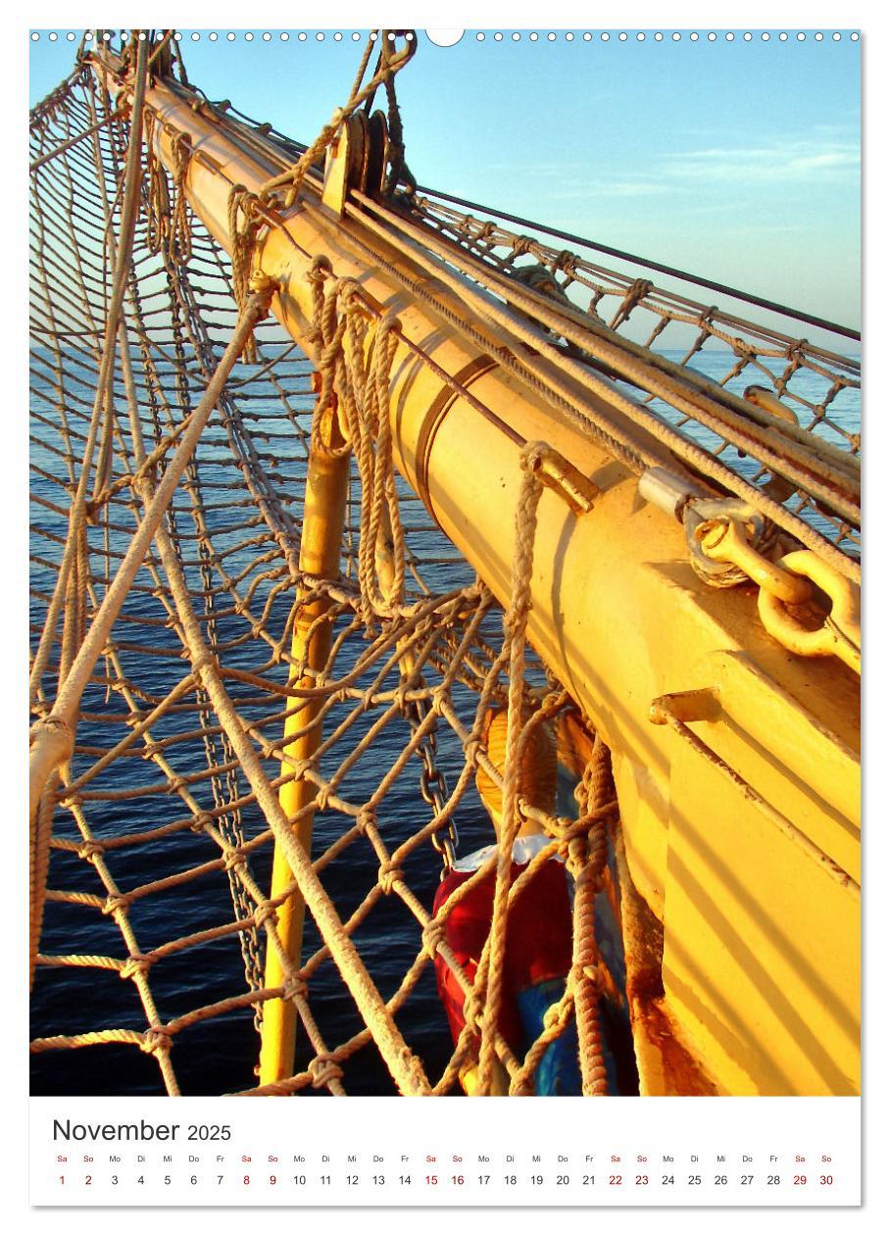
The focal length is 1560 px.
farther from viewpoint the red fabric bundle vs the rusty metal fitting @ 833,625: the red fabric bundle
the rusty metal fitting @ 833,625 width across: 0.1 m
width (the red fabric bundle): 0.4 m
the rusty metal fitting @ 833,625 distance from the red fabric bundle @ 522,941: 1.4 m
